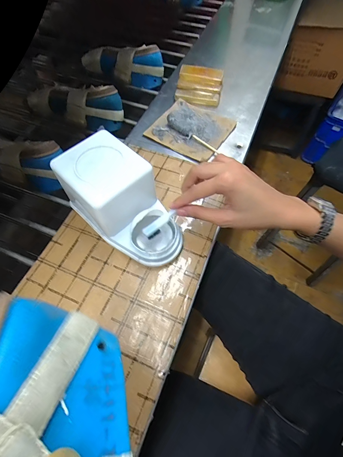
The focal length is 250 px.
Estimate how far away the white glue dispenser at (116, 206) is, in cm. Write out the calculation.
Edge pixels: (83, 140), (162, 266)
Actual size ≈ 21.1 cm
Size in pixels = sqrt((162 - 83)^2 + (266 - 140)^2) = 149 px
Depth = focal length * actual size / size in pixels = 250 * 21.1 / 149 = 35.4 cm
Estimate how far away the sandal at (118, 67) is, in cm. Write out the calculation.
Edge pixels: (82, 66), (163, 63)
Actual size ≈ 21.3 cm
Size in pixels = sqrt((163 - 82)^2 + (66 - 63)^2) = 81 px
Depth = focal length * actual size / size in pixels = 250 * 21.3 / 81 = 65.7 cm
